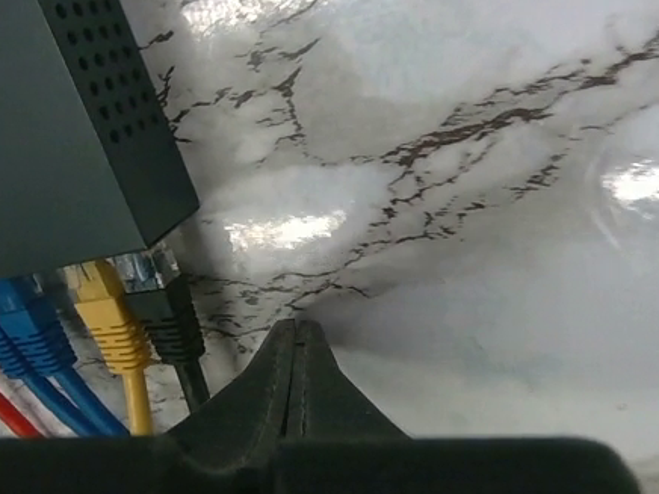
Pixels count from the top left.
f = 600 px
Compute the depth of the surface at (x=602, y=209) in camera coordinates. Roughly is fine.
approximately 12cm

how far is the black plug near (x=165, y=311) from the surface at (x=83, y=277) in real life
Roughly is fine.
approximately 2cm

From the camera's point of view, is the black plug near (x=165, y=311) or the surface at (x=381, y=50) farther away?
the black plug near (x=165, y=311)

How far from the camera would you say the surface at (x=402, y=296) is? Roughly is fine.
approximately 14cm

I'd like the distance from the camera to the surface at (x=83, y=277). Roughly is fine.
approximately 14cm

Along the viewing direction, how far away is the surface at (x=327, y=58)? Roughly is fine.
approximately 12cm

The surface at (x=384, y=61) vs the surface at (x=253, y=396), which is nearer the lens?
the surface at (x=253, y=396)

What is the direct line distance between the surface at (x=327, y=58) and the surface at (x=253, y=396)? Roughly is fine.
approximately 7cm

